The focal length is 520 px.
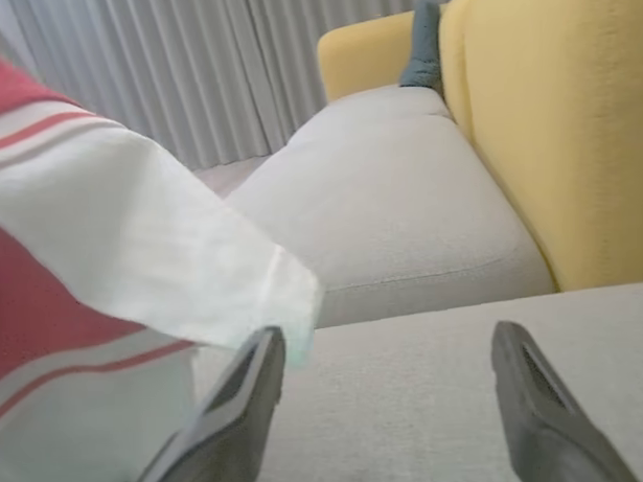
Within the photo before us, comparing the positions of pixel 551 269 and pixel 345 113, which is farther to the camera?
pixel 345 113

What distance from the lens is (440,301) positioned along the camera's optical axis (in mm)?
556

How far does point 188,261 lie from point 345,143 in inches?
43.54

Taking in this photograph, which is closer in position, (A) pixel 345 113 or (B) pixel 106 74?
(A) pixel 345 113

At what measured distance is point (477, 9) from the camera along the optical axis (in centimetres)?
116.5

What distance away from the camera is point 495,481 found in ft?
0.71

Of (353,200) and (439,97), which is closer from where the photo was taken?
(353,200)

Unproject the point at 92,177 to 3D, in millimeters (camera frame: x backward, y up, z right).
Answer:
(-160, 18, -66)

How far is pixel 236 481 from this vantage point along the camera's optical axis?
0.260 ft

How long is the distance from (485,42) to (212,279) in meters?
0.99

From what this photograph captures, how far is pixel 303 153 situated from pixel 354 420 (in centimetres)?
104.5

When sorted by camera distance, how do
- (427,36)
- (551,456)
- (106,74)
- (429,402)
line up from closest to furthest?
(551,456) → (429,402) → (427,36) → (106,74)

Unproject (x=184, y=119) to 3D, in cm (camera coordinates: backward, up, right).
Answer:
(-385.0, 83.3, -94.1)

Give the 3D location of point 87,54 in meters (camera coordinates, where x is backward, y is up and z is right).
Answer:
(-3.804, 1.238, -1.560)

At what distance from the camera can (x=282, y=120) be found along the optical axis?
3749 mm

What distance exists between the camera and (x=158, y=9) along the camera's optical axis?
3621mm

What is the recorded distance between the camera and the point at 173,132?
3.88m

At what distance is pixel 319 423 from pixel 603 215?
14.01 inches

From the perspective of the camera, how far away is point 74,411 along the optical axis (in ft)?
0.75

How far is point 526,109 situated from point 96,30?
373.5 cm

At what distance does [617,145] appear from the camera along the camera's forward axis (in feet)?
1.46

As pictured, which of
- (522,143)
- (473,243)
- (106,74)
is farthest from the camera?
(106,74)

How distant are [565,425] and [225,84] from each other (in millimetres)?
3857
